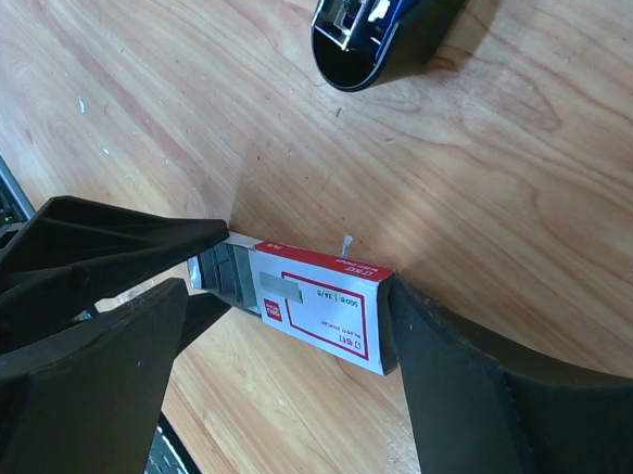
**Does point (4, 78) lie beyond 0.2 metres of the camera?**
yes

**Range to point (78, 414) (meters)?**
0.079 metres

**Need to know the nearer one: point (625, 43) or point (45, 209).**
point (625, 43)

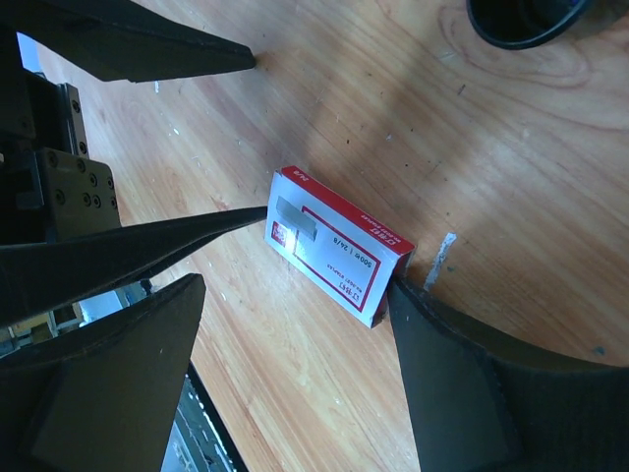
**Does point (627, 348) lie beyond 0.21 metres of the camera?**
no

**Range to point (34, 190) (meters)?**
0.143 metres

**Need to know the nearer one: point (65, 396) or point (402, 91).**
point (65, 396)

